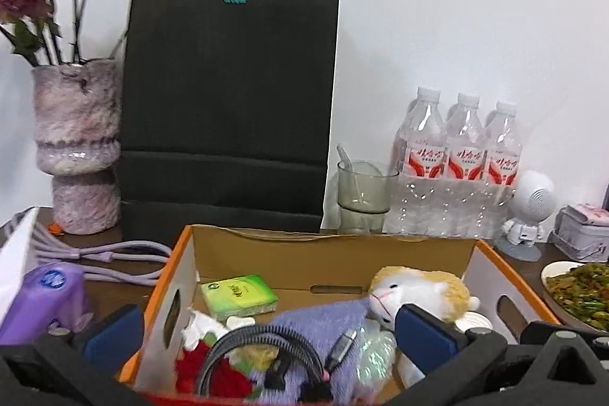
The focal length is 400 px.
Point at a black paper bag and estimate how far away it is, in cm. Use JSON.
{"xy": [228, 105], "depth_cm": 44.5}
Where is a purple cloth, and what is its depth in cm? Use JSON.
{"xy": [315, 322], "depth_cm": 31.0}
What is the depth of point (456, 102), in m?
0.526
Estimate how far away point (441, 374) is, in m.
0.073
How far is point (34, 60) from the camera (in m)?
0.433
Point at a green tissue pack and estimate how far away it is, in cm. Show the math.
Location: (238, 294)
Endpoints: (205, 303), (273, 292)
Span in pixels = √((273 − 205)² + (303 − 292)²) = 69 px
Physical span ≈ 6.9 cm
Depth = focal length × physical span / span in pixels = 400 × 6.9 / 69 = 40.0 cm
